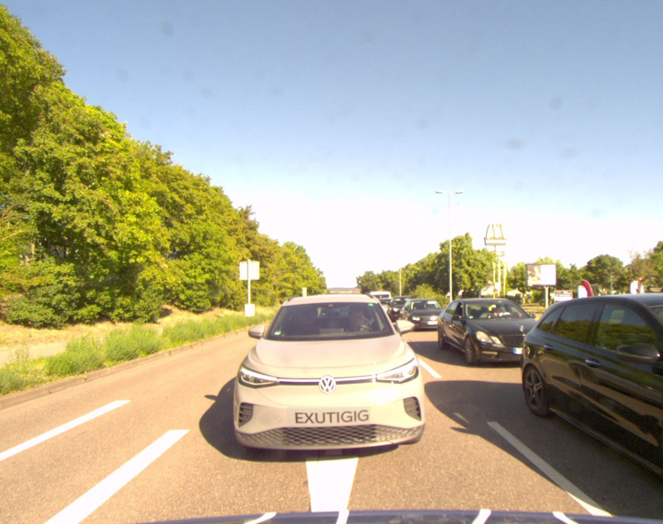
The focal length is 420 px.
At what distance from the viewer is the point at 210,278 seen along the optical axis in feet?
96.6

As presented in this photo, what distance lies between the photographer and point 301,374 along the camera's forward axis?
150 inches

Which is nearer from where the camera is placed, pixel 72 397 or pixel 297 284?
pixel 72 397

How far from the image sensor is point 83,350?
429 inches

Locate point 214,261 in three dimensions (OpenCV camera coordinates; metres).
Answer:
(-8.16, 0.01, 29.66)

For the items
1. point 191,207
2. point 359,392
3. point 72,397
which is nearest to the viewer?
point 359,392

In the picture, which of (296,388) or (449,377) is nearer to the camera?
(296,388)

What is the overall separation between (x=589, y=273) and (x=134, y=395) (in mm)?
69058

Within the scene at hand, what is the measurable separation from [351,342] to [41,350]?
1236cm

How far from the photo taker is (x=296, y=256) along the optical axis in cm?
7691

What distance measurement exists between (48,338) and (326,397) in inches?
577

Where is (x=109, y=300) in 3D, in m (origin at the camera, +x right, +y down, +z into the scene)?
(-9.51, 1.69, 18.21)

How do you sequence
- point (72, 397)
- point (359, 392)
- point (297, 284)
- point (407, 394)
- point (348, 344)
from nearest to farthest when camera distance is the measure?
point (359, 392)
point (407, 394)
point (348, 344)
point (72, 397)
point (297, 284)

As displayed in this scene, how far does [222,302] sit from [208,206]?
31.9ft

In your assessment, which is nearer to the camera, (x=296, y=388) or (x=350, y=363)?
(x=296, y=388)

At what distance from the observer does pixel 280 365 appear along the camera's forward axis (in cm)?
415

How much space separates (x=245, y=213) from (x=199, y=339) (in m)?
32.5

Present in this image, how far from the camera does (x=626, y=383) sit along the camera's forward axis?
3.10 metres

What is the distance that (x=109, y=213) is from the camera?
49.5 feet

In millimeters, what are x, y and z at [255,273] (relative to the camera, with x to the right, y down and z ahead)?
(-5059, 858, 28102)

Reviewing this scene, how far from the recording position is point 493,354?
826 cm

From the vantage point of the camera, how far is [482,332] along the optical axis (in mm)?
8843

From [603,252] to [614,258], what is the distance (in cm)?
235
